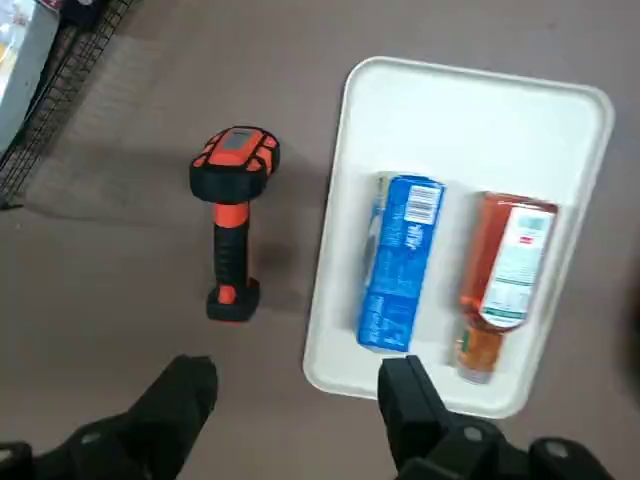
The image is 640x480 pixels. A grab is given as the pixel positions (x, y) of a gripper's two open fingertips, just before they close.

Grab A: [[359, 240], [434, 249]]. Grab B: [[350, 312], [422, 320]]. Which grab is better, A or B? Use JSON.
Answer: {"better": "A", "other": "off_balance"}

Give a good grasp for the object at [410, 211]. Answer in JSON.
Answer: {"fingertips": [[356, 255], [430, 268]]}

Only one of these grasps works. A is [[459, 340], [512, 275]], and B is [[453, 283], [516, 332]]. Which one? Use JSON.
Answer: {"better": "B", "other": "too_narrow"}

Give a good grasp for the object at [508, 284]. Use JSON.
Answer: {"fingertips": [[451, 277], [535, 293]]}

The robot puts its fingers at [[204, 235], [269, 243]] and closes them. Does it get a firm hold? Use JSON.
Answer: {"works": true}

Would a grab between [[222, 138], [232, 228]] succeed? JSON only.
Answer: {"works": false, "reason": "slips"}

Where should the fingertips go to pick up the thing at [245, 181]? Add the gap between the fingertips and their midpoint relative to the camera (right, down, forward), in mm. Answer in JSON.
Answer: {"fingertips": [[209, 224], [262, 227]], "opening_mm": 53, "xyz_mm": [-86, -18, 384]}

